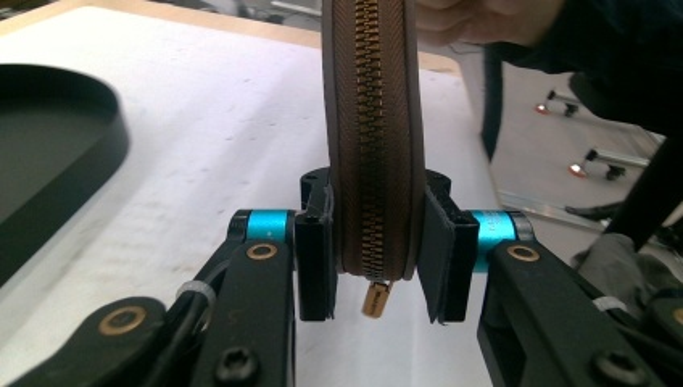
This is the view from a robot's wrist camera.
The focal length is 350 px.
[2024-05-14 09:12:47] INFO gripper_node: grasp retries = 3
**Question:** What's the range from the camera to the brown pouch at (x=371, y=136)? In metres, please. Use a full sentence.
**Answer:** Looking through the camera, the brown pouch at (x=371, y=136) is about 0.091m away.

**Question:** If I'm looking through this camera, how far away is point (x=429, y=236)? In metres, please. Tell me briefly.
**Answer:** Point (x=429, y=236) has a depth from the camera of 0.090m.

**Question:** Find the depth of point (x=347, y=100). In metres, please. Use a full sentence.
**Answer:** From where the picture was taken, point (x=347, y=100) is about 0.090m away.

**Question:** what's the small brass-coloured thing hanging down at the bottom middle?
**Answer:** it's a zipper pull.

**Question:** Estimate how far from the lens point (x=403, y=136) is. In metres, please. Tell me briefly.
**Answer:** Judging by eye, point (x=403, y=136) is 0.090m from the camera.

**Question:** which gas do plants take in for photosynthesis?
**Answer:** carbon dioxide

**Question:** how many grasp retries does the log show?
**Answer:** the log shows 3 grasp retries.

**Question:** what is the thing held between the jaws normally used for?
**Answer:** keeping small items in

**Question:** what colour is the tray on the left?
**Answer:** black

